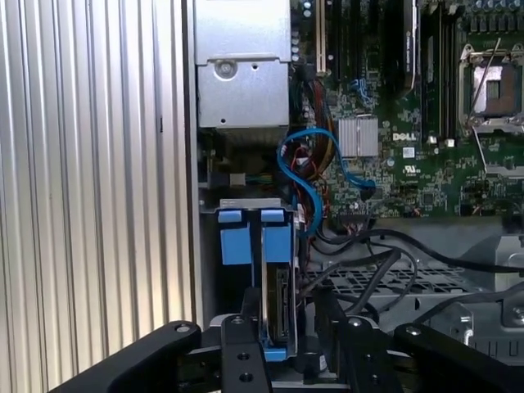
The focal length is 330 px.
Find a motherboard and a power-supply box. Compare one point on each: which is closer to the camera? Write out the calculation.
Motherboard: at (426, 123), depth: about 35.6 cm
Power-supply box: at (242, 74), depth: about 22.2 cm
Depths: 22.2 < 35.6
Answer: power-supply box
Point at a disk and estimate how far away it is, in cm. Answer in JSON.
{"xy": [280, 304], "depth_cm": 24.4}
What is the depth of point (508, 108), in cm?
35.9
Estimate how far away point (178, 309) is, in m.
0.400
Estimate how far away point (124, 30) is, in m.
0.381
